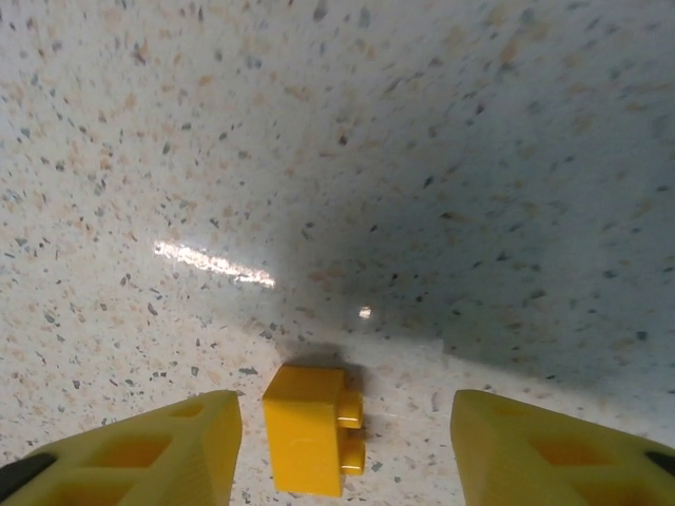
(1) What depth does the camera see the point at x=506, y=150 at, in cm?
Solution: 9.0 cm
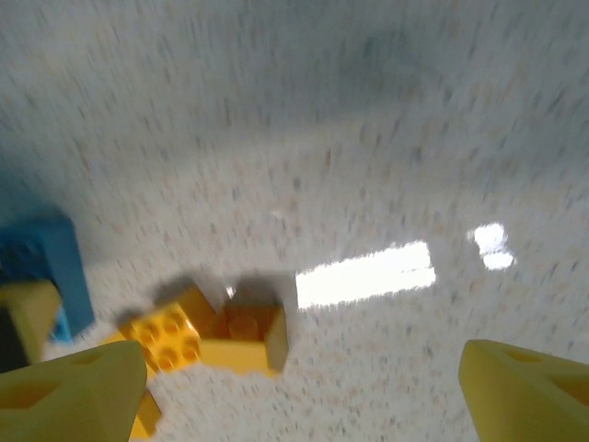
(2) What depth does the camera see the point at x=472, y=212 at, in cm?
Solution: 14.5 cm
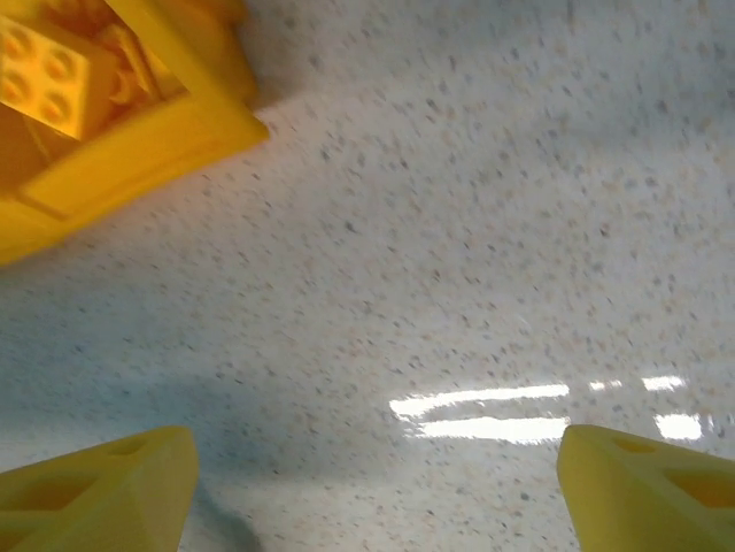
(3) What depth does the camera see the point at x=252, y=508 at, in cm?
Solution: 25.6 cm
